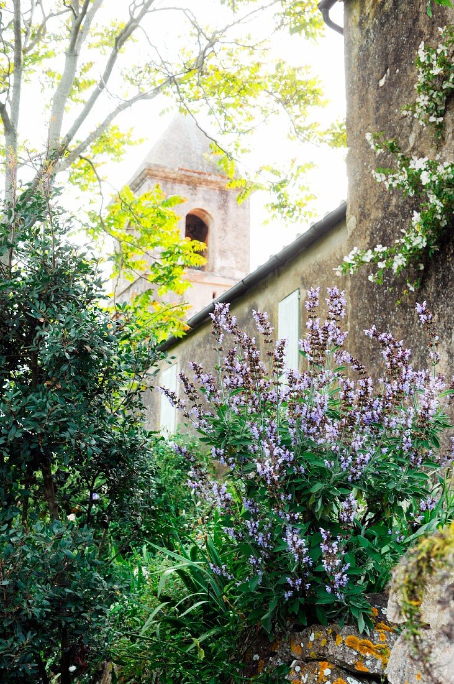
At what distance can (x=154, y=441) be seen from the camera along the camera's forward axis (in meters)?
4.10

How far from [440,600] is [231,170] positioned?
9446 mm

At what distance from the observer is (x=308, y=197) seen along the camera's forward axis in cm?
969

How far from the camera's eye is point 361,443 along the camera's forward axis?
300 cm

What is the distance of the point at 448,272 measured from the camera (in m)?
4.95

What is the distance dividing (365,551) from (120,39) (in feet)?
26.0

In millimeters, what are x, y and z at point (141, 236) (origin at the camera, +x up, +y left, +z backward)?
(1605, 1297, -10469)

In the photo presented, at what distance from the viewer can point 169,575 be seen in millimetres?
4605

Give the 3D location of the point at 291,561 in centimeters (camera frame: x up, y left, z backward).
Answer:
(-94, -28, -294)

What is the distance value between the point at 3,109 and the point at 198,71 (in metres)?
2.97

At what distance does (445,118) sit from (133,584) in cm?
400

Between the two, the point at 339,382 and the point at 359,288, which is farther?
the point at 359,288

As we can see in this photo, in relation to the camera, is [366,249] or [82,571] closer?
[82,571]

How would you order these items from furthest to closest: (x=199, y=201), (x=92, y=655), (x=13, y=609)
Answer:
(x=199, y=201), (x=92, y=655), (x=13, y=609)

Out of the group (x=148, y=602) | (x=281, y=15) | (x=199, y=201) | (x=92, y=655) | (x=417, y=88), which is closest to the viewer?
(x=92, y=655)

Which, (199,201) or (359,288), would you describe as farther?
(199,201)

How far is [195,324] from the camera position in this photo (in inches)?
531

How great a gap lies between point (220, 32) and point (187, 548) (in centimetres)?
723

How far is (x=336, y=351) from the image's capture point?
10.9ft

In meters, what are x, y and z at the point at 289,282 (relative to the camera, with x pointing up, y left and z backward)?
(0.83, -0.86, -9.56)

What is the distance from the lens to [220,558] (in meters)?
3.91

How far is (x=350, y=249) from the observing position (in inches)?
247

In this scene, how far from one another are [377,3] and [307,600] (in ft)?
17.6
